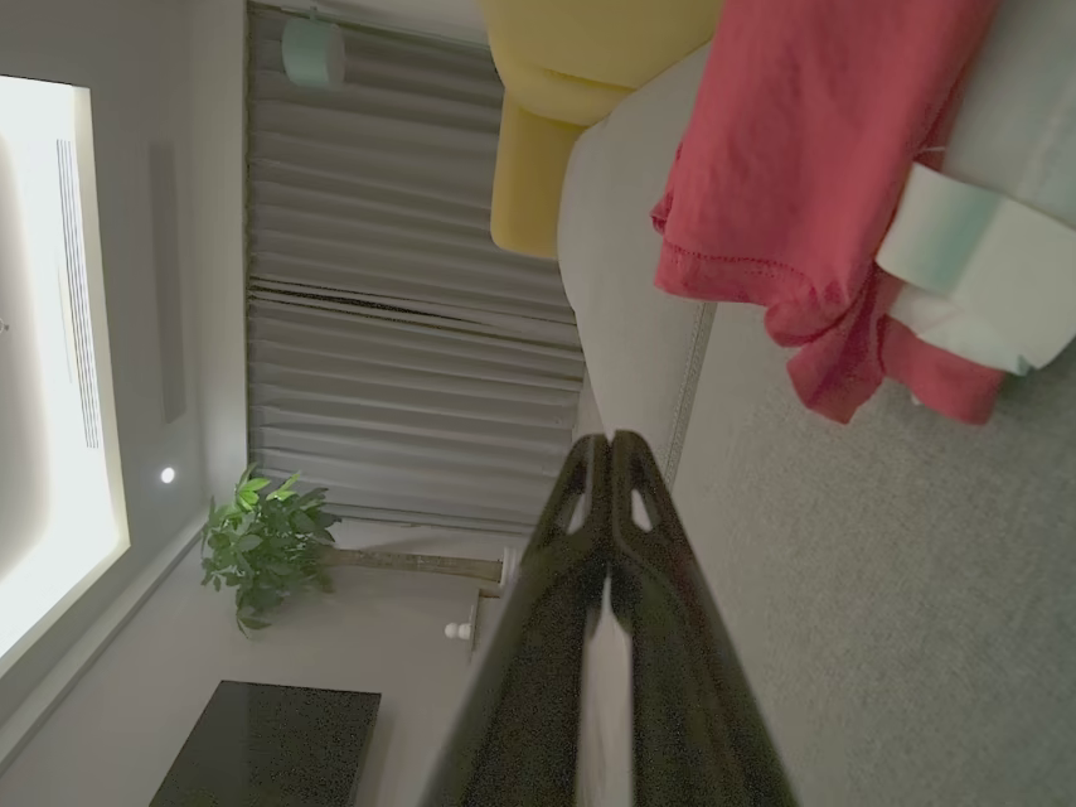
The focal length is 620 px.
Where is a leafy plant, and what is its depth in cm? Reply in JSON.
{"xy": [269, 537], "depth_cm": 318.3}
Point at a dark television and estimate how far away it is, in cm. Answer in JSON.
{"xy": [275, 748], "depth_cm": 247.7}
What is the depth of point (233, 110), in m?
3.22
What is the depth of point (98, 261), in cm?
267.9
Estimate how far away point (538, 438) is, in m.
4.09
